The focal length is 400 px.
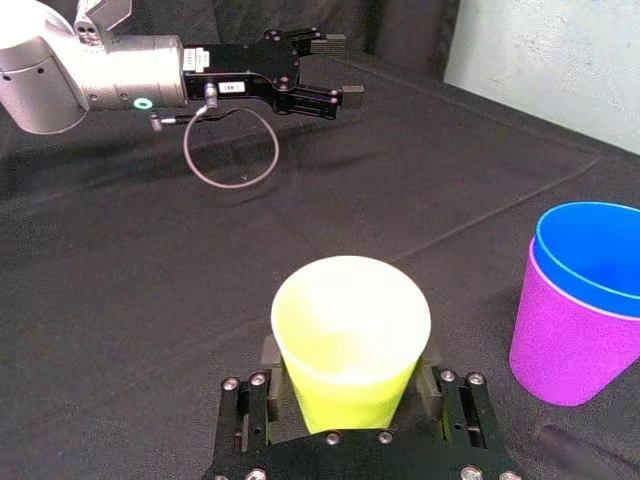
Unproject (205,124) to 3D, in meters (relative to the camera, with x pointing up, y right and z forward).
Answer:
(0.160, -0.155, 0.515)

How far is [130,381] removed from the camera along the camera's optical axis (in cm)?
23.0

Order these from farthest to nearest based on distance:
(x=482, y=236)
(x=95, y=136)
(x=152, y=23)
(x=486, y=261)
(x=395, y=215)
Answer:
(x=152, y=23) > (x=95, y=136) > (x=395, y=215) > (x=482, y=236) > (x=486, y=261)

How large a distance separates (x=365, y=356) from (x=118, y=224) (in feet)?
0.890

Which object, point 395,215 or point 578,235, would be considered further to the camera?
point 395,215

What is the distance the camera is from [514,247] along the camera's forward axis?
301 mm

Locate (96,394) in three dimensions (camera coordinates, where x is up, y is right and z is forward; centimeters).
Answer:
(-8.5, -13.1, 22.5)

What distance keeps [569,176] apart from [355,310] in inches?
12.00

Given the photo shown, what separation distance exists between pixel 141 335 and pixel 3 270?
0.155 m

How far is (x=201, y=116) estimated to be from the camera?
344mm

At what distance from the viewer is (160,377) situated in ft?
0.758

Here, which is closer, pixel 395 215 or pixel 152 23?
pixel 395 215

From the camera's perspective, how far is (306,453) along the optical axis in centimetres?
11.8

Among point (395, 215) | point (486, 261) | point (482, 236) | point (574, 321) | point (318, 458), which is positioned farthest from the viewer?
point (395, 215)

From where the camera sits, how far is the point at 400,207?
13.80 inches

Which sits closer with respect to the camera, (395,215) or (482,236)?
(482,236)

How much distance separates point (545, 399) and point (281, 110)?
281 mm

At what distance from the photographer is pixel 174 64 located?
1.016ft

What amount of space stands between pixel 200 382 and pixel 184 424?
25 mm

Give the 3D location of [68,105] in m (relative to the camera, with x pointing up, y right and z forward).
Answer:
(0.115, -0.208, 0.317)

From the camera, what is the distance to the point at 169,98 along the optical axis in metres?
0.322

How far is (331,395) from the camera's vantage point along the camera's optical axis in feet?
0.499

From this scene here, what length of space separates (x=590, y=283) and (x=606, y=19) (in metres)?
0.683
